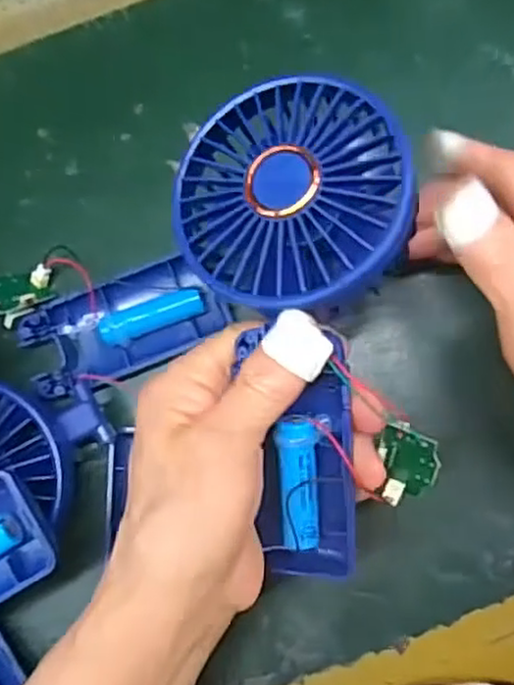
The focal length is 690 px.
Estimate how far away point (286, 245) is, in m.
0.225
